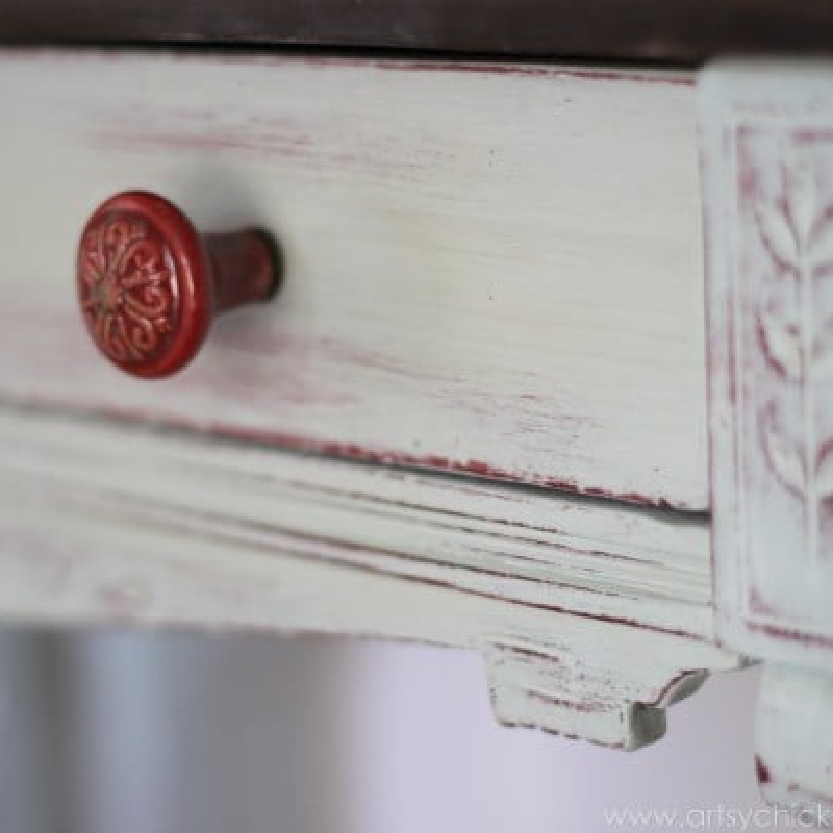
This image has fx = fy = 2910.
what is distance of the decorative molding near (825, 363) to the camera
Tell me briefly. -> Roughly 0.492 metres.
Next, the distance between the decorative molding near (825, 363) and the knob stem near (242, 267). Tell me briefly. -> About 0.129 metres apart.
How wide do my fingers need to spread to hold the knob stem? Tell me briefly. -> About 0.015 metres.
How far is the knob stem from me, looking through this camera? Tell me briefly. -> About 0.569 metres from the camera.
